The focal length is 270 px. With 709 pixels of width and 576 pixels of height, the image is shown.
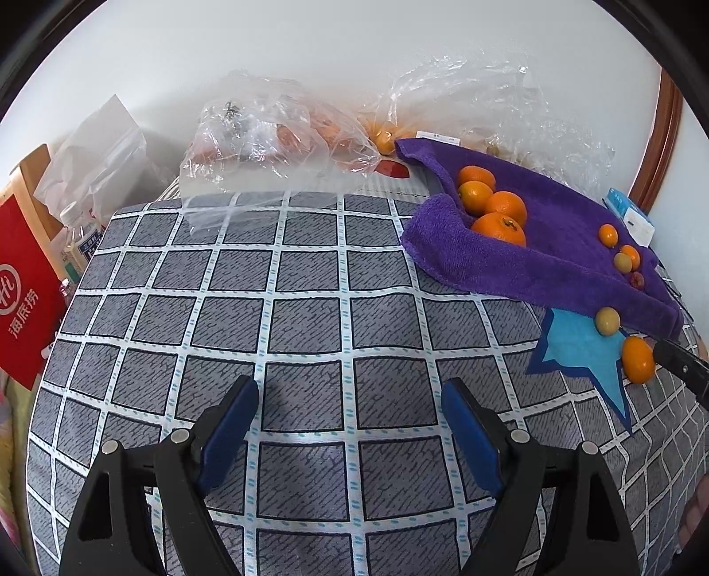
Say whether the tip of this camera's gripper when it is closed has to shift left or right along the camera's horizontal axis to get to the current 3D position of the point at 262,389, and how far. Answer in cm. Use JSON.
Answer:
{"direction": "left", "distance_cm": 3.9}

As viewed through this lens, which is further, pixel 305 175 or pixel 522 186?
pixel 522 186

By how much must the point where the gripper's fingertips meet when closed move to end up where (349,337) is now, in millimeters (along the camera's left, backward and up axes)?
(0, -3, 20)

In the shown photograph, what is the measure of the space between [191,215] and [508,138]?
42.4 cm

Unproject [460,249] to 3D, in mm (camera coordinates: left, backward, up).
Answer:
(-63, -146, 33)

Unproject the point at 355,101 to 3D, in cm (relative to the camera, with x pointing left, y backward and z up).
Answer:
(-0.8, -32.7, 31.1)

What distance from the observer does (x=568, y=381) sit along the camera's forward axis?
12.1cm

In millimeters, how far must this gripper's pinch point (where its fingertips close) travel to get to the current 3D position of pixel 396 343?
29

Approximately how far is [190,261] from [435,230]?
15.8 centimetres

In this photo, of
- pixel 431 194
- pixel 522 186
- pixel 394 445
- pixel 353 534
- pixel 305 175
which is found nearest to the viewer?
pixel 353 534

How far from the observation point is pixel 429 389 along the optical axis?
117mm

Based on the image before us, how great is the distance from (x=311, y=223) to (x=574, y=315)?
8.36 inches

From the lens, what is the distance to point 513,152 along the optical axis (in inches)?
11.47

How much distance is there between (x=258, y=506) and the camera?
0.266 feet

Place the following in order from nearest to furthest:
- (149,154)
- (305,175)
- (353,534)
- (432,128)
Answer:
(353,534) < (305,175) < (432,128) < (149,154)

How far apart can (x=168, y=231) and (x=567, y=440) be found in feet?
0.963

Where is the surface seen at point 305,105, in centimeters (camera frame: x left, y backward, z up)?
(4.9, -23.9, 22.4)

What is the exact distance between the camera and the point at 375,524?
80 mm

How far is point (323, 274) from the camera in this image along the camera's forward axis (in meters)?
0.158

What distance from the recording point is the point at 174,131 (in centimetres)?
32.8

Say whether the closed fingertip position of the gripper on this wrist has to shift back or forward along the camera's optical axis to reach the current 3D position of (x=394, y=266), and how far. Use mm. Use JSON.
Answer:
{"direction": "forward", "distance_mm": 34}

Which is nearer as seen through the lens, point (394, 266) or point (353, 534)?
point (353, 534)

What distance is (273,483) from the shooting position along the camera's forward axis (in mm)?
88

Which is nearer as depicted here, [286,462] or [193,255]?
[286,462]

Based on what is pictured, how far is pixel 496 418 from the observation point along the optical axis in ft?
0.251

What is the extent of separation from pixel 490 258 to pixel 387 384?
3.69 inches

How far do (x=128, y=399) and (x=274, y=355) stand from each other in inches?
3.28
